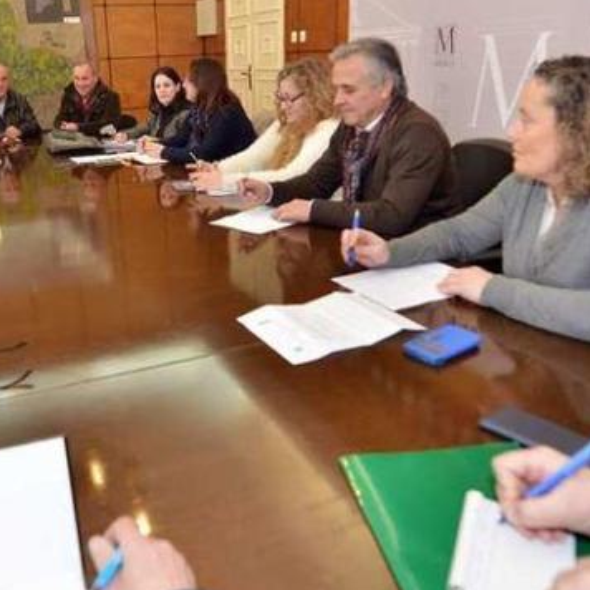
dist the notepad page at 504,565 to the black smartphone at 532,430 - 0.194 m
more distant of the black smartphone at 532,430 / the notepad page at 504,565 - the black smartphone
